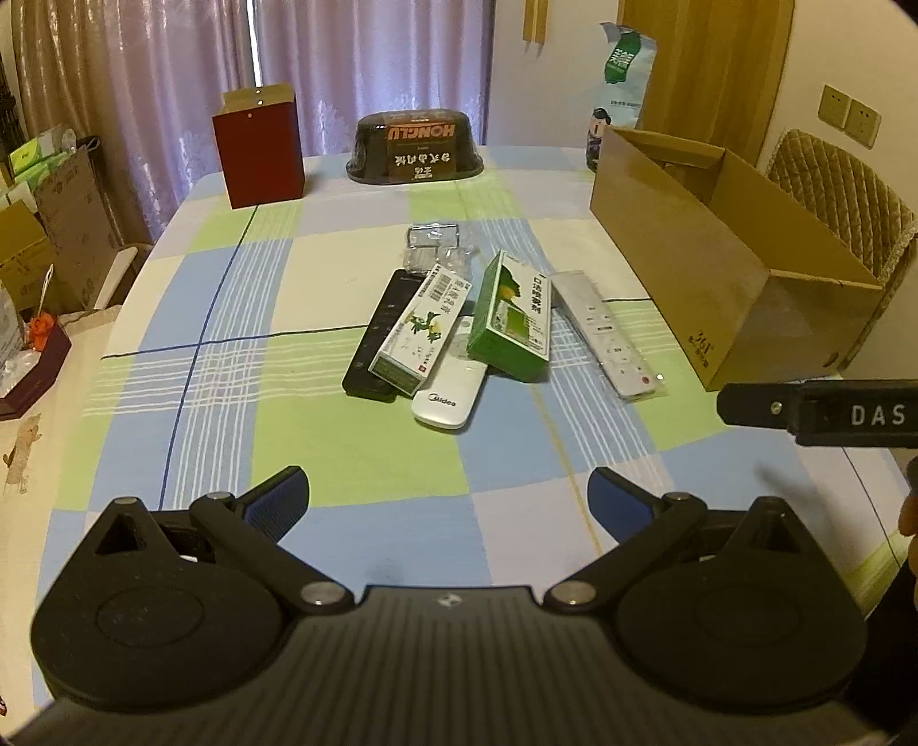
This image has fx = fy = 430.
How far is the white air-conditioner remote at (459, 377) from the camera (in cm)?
32.5
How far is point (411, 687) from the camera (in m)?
0.042
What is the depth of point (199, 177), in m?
1.273
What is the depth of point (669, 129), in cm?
71.9
